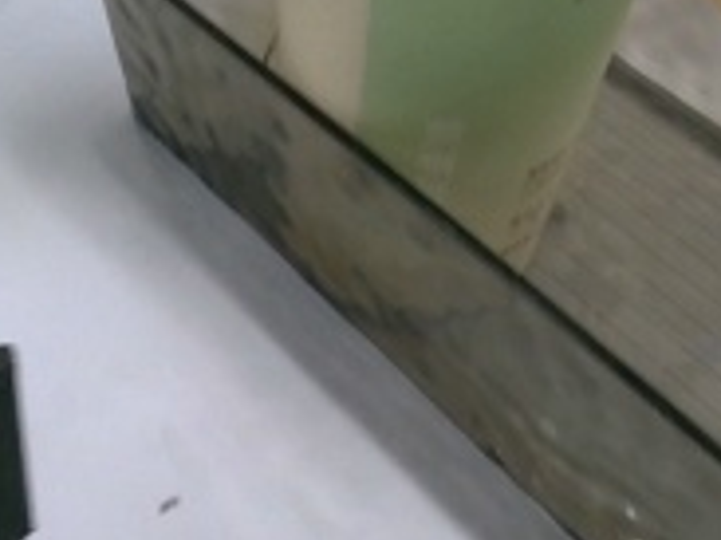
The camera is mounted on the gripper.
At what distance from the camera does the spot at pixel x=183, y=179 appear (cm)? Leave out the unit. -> 28.1
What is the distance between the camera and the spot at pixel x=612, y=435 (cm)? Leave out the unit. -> 17.7
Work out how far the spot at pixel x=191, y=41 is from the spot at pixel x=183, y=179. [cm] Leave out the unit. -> 6.7
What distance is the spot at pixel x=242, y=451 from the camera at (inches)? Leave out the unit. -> 9.0
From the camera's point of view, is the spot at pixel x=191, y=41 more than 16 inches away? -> no
